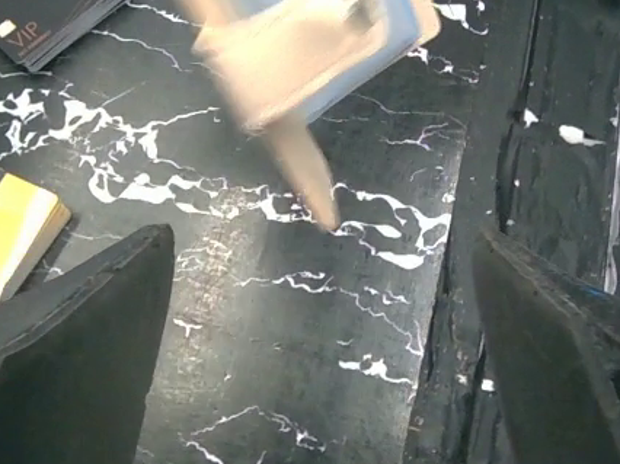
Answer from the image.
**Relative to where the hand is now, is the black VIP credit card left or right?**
left

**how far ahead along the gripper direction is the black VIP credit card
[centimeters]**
25.7 cm

